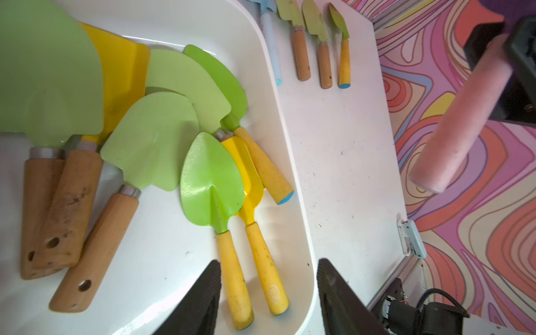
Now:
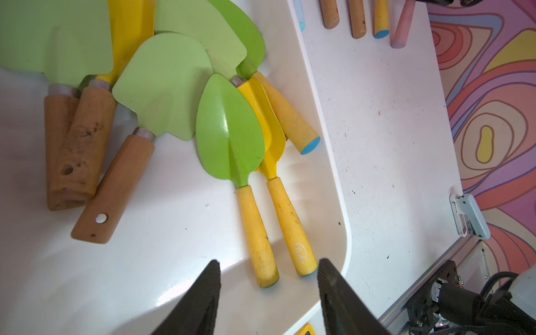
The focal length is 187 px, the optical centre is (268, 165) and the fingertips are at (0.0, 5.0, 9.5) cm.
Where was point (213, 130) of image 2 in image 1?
[197, 181]
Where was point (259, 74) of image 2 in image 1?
[242, 128]
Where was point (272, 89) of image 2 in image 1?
[252, 144]
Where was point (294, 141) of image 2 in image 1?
[272, 193]
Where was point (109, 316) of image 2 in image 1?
out of view
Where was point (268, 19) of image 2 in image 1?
[250, 78]
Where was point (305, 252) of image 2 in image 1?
[278, 293]
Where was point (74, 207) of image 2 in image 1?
[53, 273]
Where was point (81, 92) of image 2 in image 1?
[66, 154]
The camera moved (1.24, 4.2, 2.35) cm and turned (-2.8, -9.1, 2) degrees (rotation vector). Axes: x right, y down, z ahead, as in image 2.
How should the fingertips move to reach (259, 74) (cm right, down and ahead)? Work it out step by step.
Same point in image 1: (242, 128)
Lens distortion: small
Corrected for the turn = (242, 128) rotated by (2.8, 9.1, -2) degrees = (270, 119)
Disparity in y = 119 - 74 = 45 px
Pixels from centre = 119 - 165 = -46 px
Depth = (focal length * move down - pixels from centre * move ahead) / disparity = (187 * 4.2 - (-46) * 2.35) / 45 = (785.4 - (-108.1)) / 45 = 893.5 / 45 = 19.9 cm
Right of the camera: about -0.9 cm
Down from the camera: about -9.0 cm
From the fingertips = (right, down, depth) - fingertips = (-0.9, -9.0, 19.9) - (0.0, 5.0, 9.5) = (-0.9, -14.0, 10.4) cm
Would the fingertips close on that exact spot? no
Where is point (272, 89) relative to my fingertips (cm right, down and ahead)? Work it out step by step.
Same point in image 1: (252, 144)
Lens distortion: small, but non-square pixels can throw off triangulation
Estimated depth: about 20.2 cm
Right of the camera: about 0.4 cm
Down from the camera: about -7.7 cm
From the fingertips = (right, down, depth) - fingertips = (0.4, -7.7, 20.2) - (0.0, 5.0, 9.5) = (0.4, -12.7, 10.7) cm
Would the fingertips close on that exact spot? no
